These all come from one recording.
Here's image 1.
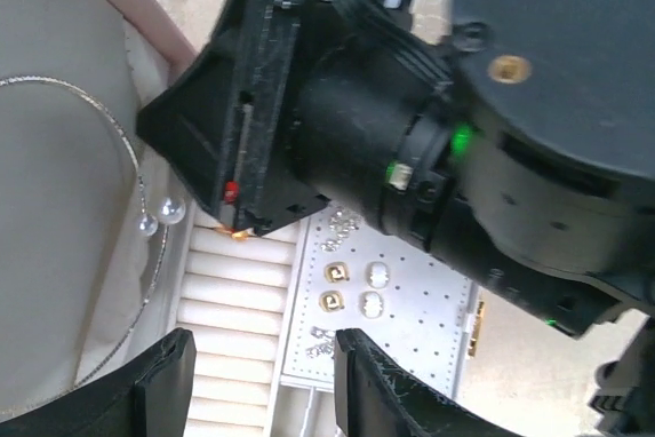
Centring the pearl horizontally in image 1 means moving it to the right.
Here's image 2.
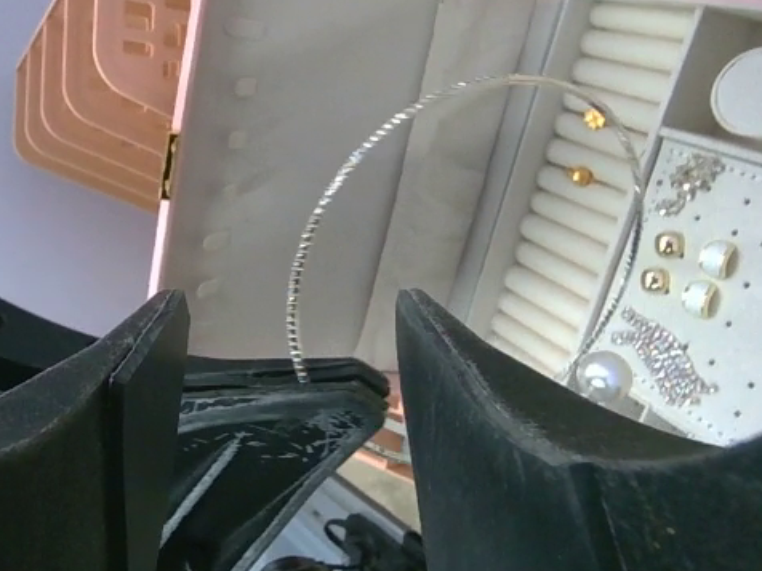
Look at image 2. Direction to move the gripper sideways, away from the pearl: left.
